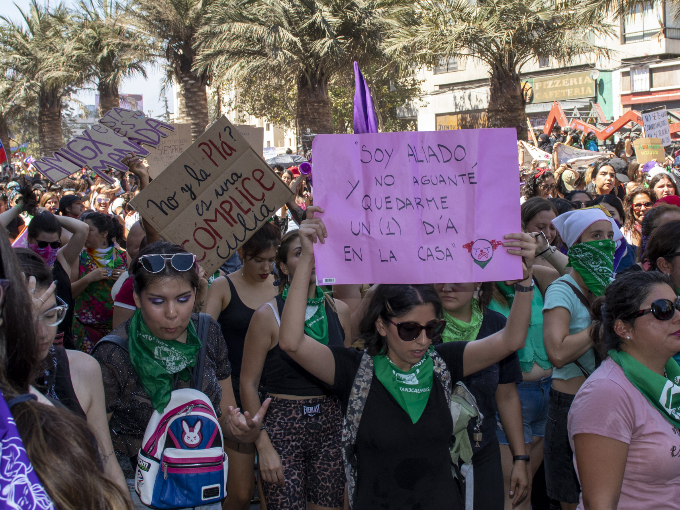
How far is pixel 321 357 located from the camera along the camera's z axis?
2546 millimetres

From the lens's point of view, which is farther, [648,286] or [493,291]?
[493,291]

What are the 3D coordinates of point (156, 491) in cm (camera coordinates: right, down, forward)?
(-66, 85, 229)

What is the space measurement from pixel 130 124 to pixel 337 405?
134 inches

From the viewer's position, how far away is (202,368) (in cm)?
276

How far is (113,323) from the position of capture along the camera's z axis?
11.8 ft

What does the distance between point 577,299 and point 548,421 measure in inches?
25.4

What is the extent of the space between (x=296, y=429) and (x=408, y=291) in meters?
1.00

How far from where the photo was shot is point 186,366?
8.84ft

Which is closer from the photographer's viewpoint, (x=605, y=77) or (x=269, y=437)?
(x=269, y=437)

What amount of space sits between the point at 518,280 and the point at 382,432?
82 centimetres

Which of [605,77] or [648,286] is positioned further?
[605,77]

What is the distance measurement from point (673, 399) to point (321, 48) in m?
14.6

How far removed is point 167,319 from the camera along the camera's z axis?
2.65m

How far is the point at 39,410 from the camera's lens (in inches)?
54.0

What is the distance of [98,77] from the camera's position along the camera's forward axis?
2231cm

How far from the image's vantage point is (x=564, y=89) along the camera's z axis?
36522 millimetres

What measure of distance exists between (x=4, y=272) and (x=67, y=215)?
20.4 feet

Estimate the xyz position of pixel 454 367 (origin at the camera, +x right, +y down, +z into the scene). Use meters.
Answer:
(0.48, 0.47, 2.67)

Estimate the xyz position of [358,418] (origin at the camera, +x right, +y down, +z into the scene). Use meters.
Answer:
(0.07, 0.63, 2.45)

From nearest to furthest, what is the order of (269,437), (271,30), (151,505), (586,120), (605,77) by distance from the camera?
(151,505) < (269,437) < (271,30) < (586,120) < (605,77)

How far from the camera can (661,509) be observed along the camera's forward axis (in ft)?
7.77

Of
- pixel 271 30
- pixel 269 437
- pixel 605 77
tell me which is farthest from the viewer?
pixel 605 77
